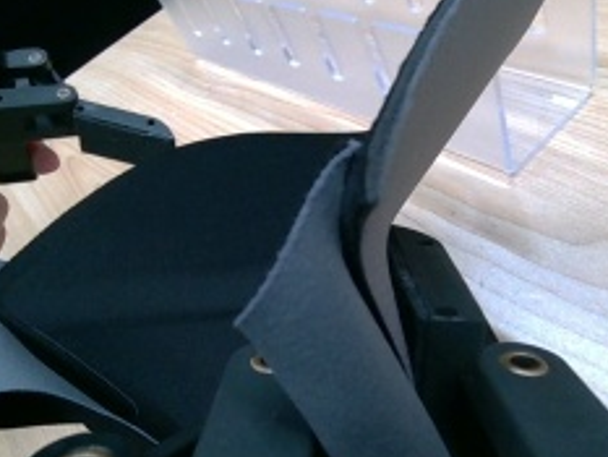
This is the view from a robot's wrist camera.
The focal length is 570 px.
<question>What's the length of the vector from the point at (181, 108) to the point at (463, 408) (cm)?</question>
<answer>The distance is about 37 cm.</answer>
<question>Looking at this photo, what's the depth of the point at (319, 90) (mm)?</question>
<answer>Its depth is about 337 mm.</answer>
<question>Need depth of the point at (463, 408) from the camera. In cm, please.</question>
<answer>About 8 cm from the camera.</answer>
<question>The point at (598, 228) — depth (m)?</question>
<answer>0.22 m.</answer>
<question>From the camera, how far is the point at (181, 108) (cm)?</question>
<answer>It's roughly 41 cm from the lens.</answer>
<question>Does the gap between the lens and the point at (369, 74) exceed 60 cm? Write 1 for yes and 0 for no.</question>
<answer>0</answer>
